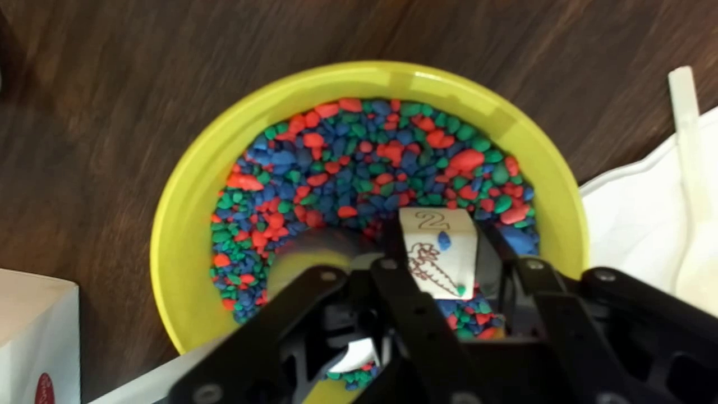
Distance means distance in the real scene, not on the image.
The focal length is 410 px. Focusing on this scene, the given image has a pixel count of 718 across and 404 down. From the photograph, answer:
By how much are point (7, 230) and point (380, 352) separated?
0.231m

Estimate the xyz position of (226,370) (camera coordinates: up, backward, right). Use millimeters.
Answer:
(-34, -84, -28)

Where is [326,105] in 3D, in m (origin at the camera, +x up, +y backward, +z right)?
(0.040, -0.166, -0.014)

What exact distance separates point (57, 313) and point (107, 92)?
0.123 m

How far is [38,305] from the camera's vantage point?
0.704 feet

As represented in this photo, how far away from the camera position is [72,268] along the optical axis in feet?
0.772

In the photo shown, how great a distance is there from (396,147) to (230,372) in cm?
11.5

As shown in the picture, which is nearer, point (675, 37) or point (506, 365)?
point (506, 365)

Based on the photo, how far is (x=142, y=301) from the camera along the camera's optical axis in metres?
0.244

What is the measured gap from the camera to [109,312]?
0.809 ft

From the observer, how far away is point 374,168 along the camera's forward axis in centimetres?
17.9

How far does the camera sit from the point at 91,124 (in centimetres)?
20.7

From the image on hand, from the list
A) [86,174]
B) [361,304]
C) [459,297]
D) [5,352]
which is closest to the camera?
[361,304]

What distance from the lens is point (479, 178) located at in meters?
0.174

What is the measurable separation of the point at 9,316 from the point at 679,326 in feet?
0.890

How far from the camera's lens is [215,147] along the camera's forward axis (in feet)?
0.501

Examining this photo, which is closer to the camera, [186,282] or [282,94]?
[282,94]
